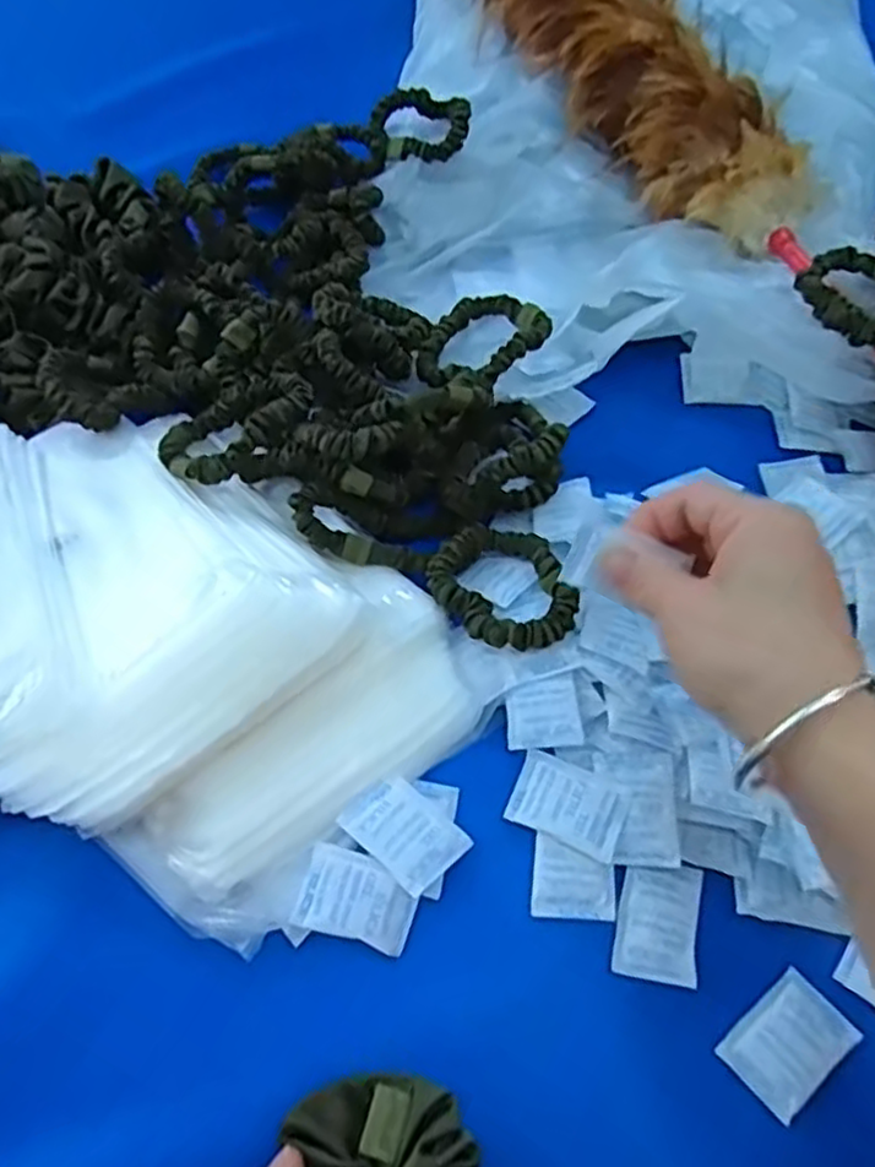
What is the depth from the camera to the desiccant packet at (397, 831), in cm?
34.2
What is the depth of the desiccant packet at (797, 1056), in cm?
31.1
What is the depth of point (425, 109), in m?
0.560
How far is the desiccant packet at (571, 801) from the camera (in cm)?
34.5
